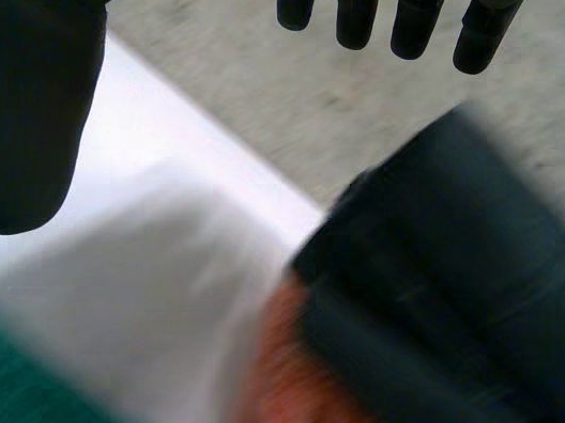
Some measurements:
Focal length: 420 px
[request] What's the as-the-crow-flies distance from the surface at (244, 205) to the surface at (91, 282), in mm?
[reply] roughly 191 millimeters
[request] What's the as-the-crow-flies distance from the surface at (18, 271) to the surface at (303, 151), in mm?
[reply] roughly 389 millimeters
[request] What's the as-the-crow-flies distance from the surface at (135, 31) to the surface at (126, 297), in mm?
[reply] roughly 409 millimeters
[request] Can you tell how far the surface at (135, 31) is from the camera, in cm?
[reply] It's 48.5 centimeters away.
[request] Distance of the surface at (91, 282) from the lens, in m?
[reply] The camera is 0.172 meters from the surface at (91, 282).
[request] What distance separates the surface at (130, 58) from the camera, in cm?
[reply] I'd say 47.4 centimeters.
